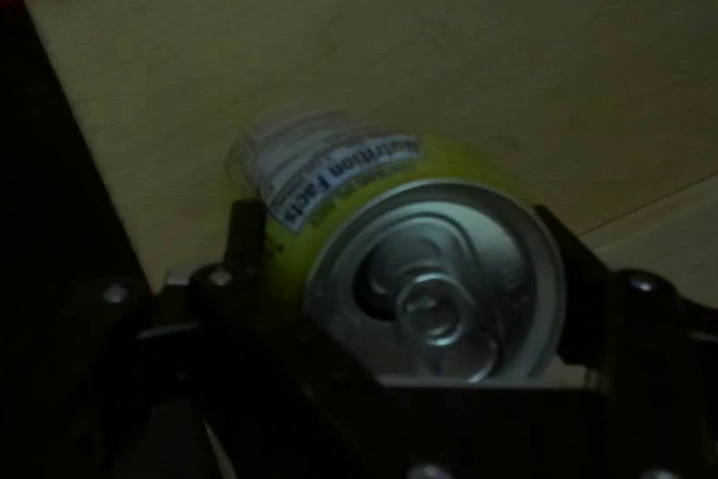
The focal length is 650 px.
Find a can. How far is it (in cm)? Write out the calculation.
Pixel: (414, 259)
Edge pixels: (268, 220), (565, 296)
Apparent size = sqrt((565 - 268)**2 + (296 - 220)**2) = 307 px
Real size ~ 6.7 cm
Distance = focal length * real size / apparent size = 650 * 6.7 / 307 = 14.2 cm
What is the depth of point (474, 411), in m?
0.09
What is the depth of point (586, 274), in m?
0.13
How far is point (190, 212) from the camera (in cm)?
30.4
